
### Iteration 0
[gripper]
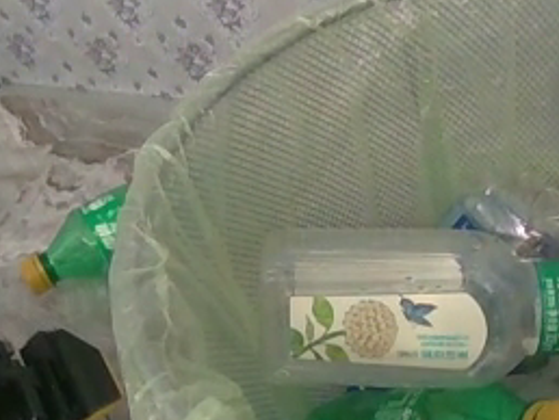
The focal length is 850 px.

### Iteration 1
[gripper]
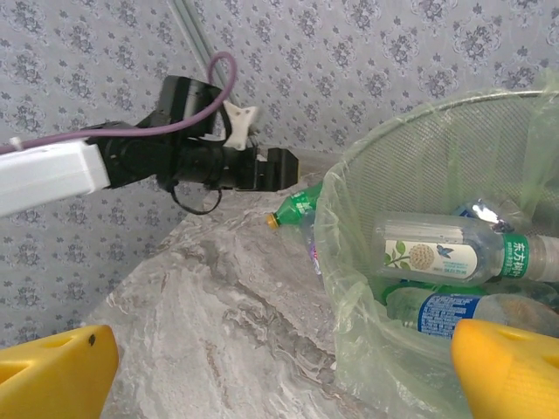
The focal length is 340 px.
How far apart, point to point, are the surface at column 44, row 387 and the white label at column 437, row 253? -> ~0.300 m
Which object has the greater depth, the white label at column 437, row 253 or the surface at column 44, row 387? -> the white label at column 437, row 253
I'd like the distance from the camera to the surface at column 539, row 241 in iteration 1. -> ~0.298 m
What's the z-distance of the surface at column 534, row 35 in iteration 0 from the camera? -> ~0.365 m
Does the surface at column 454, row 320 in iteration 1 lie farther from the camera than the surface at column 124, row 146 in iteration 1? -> no
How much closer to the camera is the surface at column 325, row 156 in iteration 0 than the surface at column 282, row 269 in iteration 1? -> 0.237 m
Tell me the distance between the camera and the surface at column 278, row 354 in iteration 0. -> ~0.346 m
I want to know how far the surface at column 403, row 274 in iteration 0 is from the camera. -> ~0.340 m
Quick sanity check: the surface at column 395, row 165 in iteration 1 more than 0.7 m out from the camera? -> no
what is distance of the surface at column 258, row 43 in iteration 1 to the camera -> ~0.746 m
